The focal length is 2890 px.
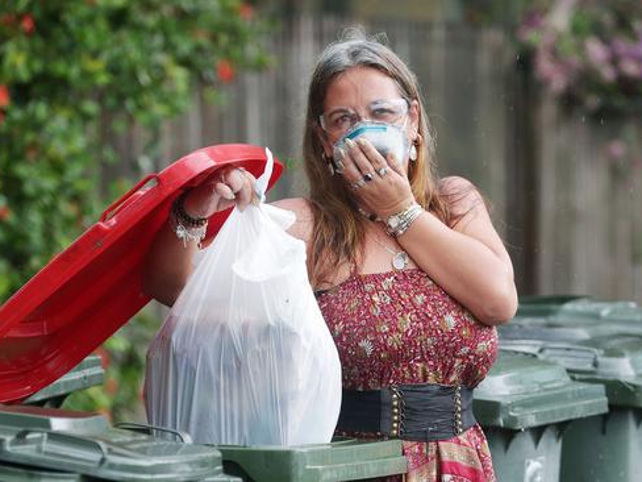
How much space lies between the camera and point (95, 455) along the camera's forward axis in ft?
17.8

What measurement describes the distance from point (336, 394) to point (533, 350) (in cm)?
290

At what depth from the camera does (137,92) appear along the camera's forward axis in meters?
12.8

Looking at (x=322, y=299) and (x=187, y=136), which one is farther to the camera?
(x=187, y=136)

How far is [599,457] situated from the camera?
8.59 meters

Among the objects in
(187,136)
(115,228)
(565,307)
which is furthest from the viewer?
(187,136)

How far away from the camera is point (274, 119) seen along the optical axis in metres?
15.3

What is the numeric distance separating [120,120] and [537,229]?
550 centimetres

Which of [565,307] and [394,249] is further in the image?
[565,307]

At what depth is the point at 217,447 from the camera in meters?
6.01

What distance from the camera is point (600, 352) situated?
880 centimetres

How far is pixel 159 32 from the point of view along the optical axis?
13.0 metres

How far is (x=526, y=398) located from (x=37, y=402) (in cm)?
136

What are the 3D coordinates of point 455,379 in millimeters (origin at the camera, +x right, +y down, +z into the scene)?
(306, 315, 6540)

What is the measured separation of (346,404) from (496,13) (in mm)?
11811

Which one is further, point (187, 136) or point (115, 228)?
point (187, 136)

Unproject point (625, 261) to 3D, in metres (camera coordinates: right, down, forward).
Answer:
(2.01, 0.13, 19.01)

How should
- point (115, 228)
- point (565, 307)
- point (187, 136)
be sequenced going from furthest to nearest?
point (187, 136)
point (565, 307)
point (115, 228)

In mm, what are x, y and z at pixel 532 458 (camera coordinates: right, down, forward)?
(567, 585, 7748)

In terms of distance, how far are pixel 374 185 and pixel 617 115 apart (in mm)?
12476

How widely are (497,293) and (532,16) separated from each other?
450 inches

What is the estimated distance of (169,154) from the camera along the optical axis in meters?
14.3

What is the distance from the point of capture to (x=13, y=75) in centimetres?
1177
